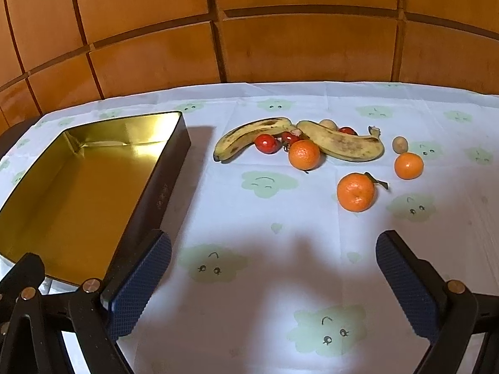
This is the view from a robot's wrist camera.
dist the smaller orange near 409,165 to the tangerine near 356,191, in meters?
Looks like 0.094 m.

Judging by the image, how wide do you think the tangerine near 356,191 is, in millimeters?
Roughly 41 mm.

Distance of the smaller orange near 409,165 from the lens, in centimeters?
Estimated at 28.8 cm.

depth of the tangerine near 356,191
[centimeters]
Close to 25.4 cm.

